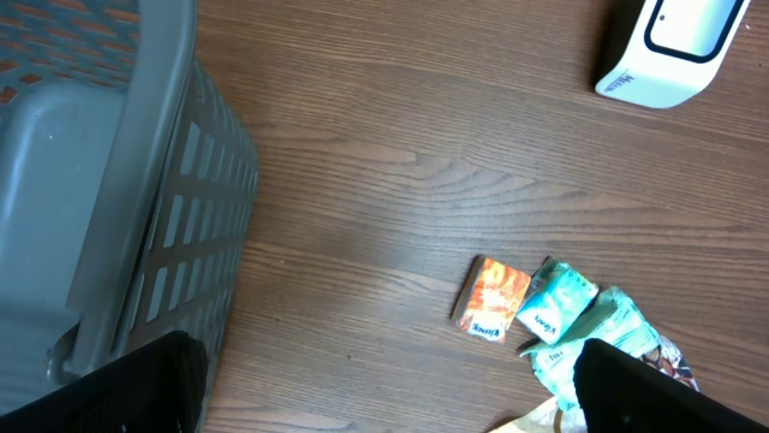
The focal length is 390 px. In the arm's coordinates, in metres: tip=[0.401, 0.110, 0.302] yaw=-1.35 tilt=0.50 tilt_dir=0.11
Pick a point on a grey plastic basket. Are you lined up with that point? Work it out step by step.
Grey plastic basket: at (129, 154)
Going straight down, the gripper lands at: (366, 263)
Gap right in the picture ≈ -0.075 m
Gap up in the picture ≈ 0.053 m
Picture right, in the arm's axes = (cos(yaw), sin(yaw)) = (cos(-1.35), sin(-1.35)) = (0.219, -0.976)
Picture up, in the arm's axes = (-sin(yaw), cos(yaw)) = (0.976, 0.219)
Move = gap right × picture right + gap up × picture up = -0.075 × (0.219, -0.976) + 0.053 × (0.976, 0.219) = (0.035, 0.085) m
Target = tip + move = (0.401, 0.110) + (0.035, 0.085) = (0.436, 0.195) m
Distance to move = √(0.035² + 0.085²) = 0.092 m
Lined up (within 0.02 m)? 0.092 ≥ 0.02, so no
